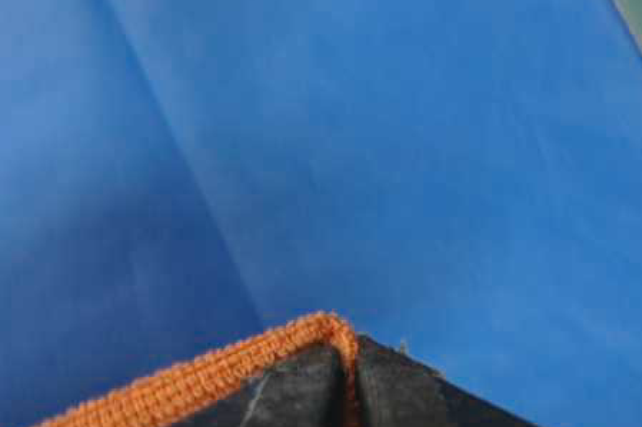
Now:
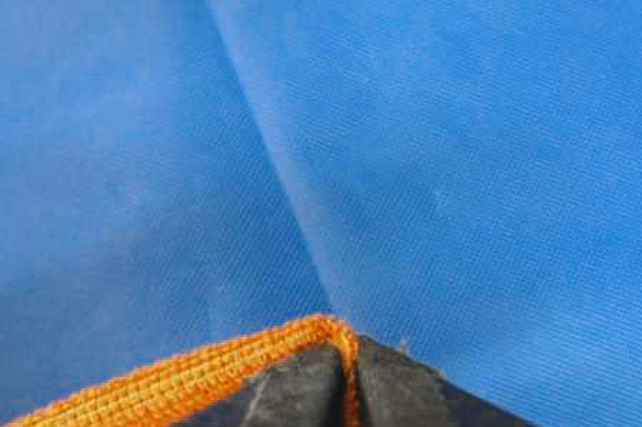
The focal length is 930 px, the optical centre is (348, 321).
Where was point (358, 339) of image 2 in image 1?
on the gripper
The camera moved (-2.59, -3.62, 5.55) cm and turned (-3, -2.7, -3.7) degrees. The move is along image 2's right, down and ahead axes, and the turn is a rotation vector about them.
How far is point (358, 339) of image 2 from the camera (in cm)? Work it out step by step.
Same point in image 1: it moves with the camera, so can't triangulate
Depth ≈ 15.0 cm
